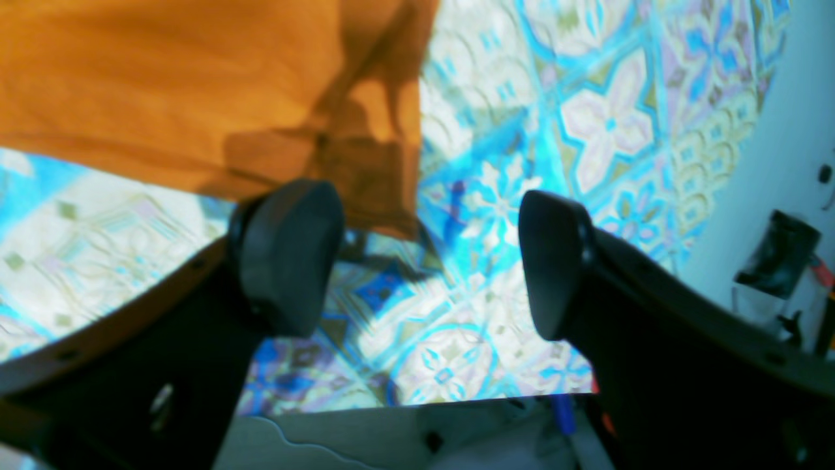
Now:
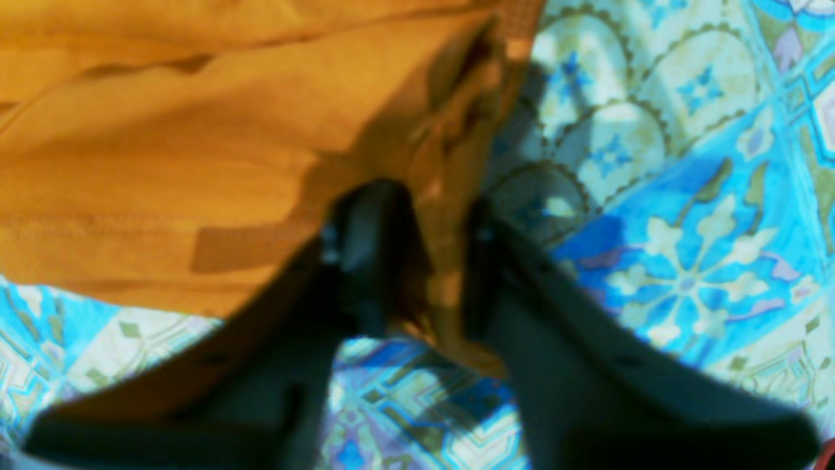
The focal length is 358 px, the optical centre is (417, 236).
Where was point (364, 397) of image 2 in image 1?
hidden
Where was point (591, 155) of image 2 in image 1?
[454, 119]
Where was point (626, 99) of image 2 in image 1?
[471, 90]
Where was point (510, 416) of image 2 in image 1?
[398, 305]
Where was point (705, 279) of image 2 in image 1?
[509, 204]
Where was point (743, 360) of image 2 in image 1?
hidden
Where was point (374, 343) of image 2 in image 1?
hidden
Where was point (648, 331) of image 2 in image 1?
[483, 239]
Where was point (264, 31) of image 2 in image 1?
out of view
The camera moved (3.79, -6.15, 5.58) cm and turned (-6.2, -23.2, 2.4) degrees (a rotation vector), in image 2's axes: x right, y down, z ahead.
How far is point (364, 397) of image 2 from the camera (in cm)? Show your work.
Match in image 1: hidden, so can't triangulate
Depth by eye ≈ 15.1 cm
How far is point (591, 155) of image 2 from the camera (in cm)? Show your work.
Match in image 1: (454, 119)
Lens distortion: small
Corrected for the turn = (454, 119) rotated by (6.2, 23.2, -2.4) degrees = (615, 49)
Shift in y = 49 − 155 = -106 px
Pixels from centre = 49 − 236 = -187 px
Depth = (focal length × move down − pixels from centre × move ahead) / shift = (358 × (-6.15) − (-187) × 5.58) / (-106) = (-2201.7 − (-1043.46)) / (-106) = -1158.24 / (-106) = 10.9 cm
